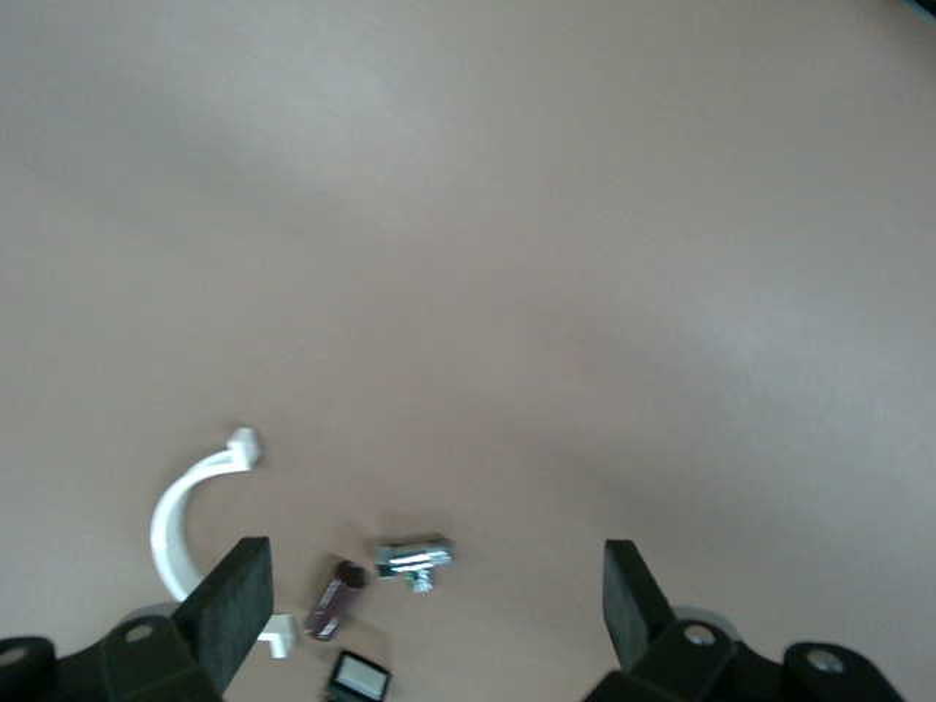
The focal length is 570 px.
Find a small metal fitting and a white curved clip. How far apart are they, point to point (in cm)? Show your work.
Small metal fitting: pixel (411, 559), depth ~ 45.0 cm
White curved clip: pixel (177, 571), depth ~ 46.9 cm
Gap in the image plane ~ 19.8 cm
Depth gap = 46.9 - 45.0 = 1.9 cm
Total distance = sqrt(gap in the image plane**2 + depth gap**2) = sqrt(19.8**2 + 1.9**2) = 19.9 cm
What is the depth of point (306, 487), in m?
0.459
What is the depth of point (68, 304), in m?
0.431
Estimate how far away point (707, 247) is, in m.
0.396
